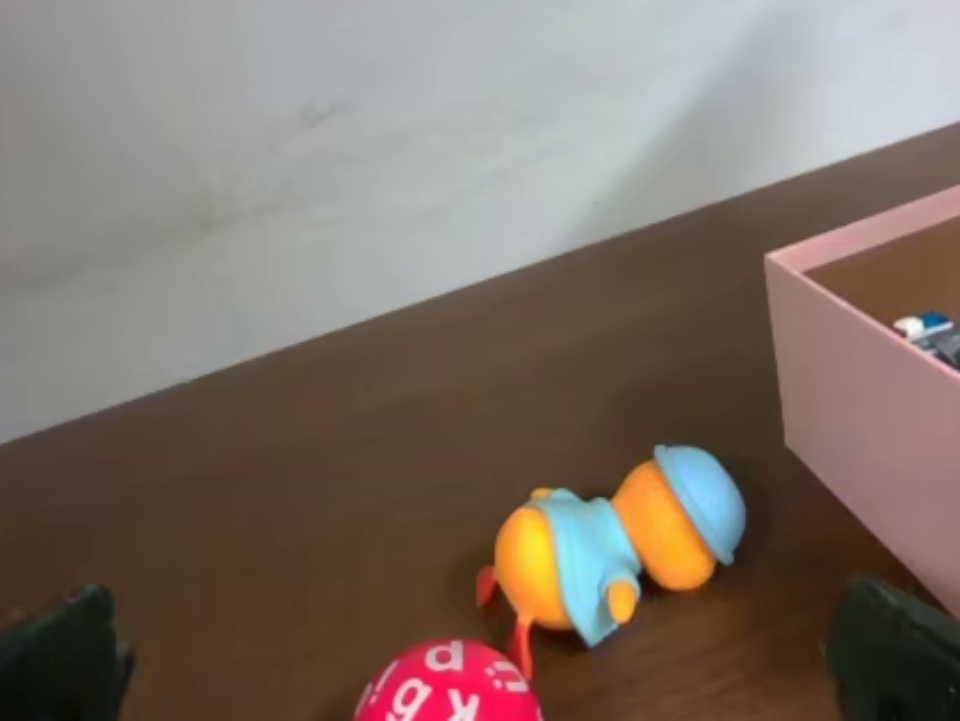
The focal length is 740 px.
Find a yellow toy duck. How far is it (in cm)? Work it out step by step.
Position in the image: (575, 546)
Endpoints: (508, 599), (729, 476)
Apparent size = √((729 − 508)² + (599 − 476)²) = 253 px
Real size ≈ 10.0 cm
Distance = focal length × real size ÷ apparent size = 740 × 10.0 ÷ 253 = 29.2 cm
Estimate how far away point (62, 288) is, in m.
0.591
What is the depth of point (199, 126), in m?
0.552
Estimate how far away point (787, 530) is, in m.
0.312
